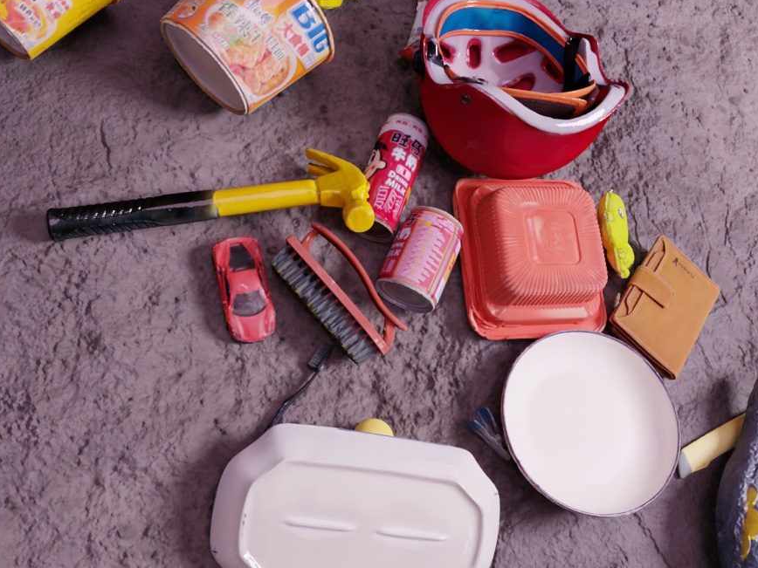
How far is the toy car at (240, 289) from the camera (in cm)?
78.0
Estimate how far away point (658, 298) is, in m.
0.89
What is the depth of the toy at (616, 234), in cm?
89.0
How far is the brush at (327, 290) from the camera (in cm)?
78.7
